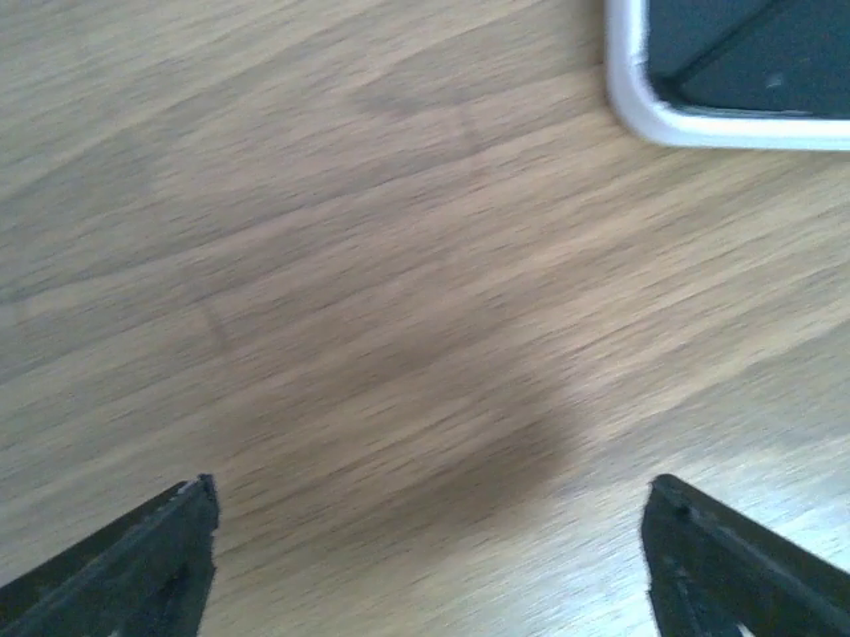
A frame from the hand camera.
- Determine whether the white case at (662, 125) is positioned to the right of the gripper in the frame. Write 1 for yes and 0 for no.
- 1
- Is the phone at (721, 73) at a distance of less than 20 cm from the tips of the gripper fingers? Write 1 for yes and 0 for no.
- 1
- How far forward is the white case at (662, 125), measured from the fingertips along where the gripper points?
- 3.8 cm
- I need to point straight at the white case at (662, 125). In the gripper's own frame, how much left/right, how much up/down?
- right by 4.6 cm and up by 6.3 cm
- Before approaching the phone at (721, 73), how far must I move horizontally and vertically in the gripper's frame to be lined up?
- right by 5.8 cm and up by 7.3 cm
